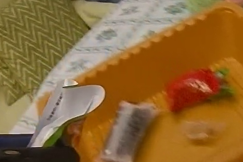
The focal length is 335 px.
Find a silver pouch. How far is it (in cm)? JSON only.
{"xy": [68, 108], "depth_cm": 19.9}
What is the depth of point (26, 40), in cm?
113.9
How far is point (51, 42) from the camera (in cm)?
118.5
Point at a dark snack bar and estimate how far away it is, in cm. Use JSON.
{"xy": [128, 130], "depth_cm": 36.3}
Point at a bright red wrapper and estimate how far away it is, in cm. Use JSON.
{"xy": [193, 86], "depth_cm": 36.4}
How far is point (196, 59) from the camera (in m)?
0.410
